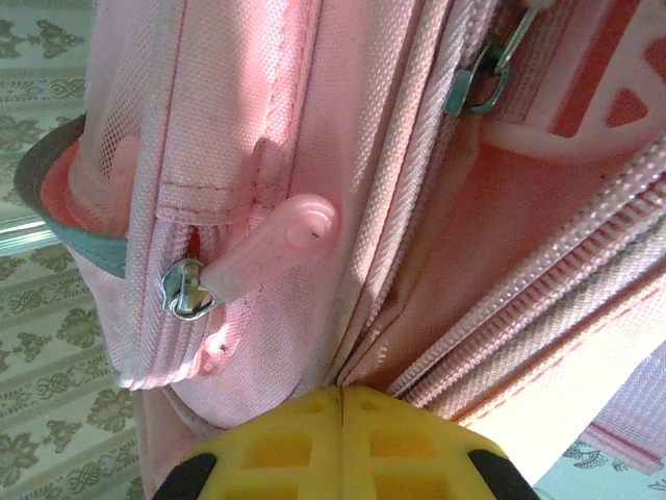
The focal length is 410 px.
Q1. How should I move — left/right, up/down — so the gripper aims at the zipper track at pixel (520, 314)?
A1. Translate 3.0 cm to the right and 3.3 cm up.

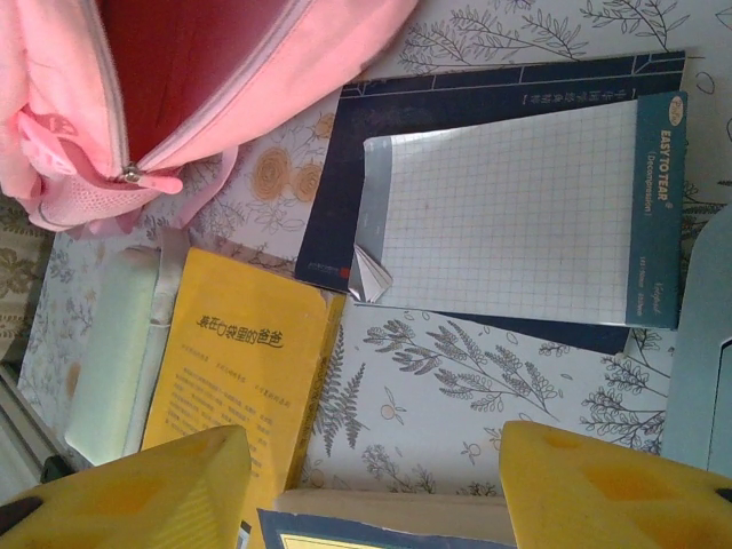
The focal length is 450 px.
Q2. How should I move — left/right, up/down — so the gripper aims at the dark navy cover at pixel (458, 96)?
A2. Translate 4.8 cm to the right and 5.7 cm up.

